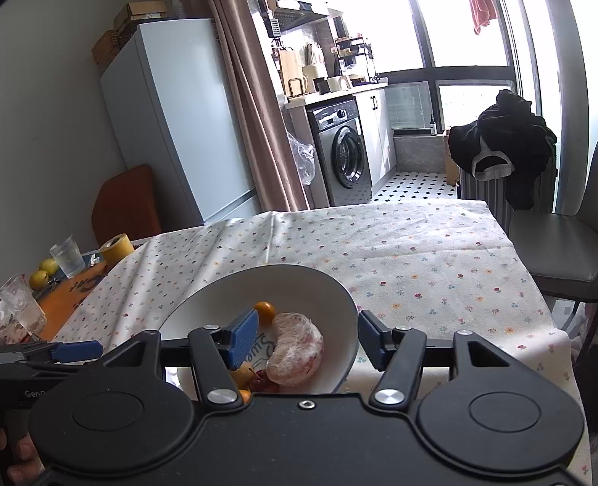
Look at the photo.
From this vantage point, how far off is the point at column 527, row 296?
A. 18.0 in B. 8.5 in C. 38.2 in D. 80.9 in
B
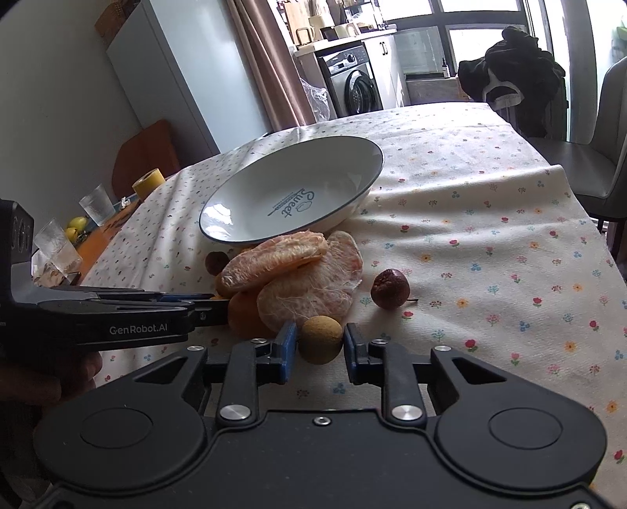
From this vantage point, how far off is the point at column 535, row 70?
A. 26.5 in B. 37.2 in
A
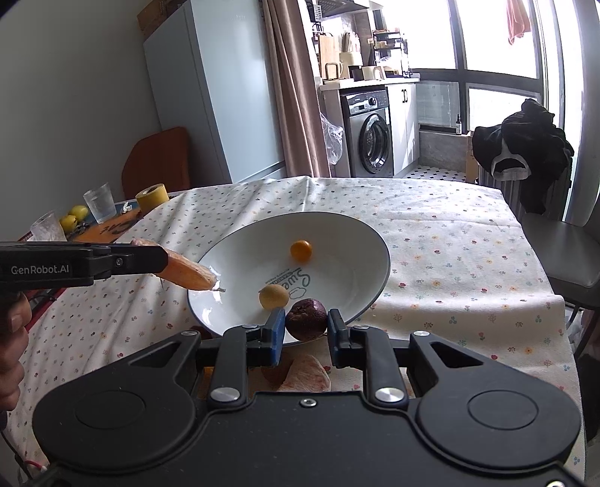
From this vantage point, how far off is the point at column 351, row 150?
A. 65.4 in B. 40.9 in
A
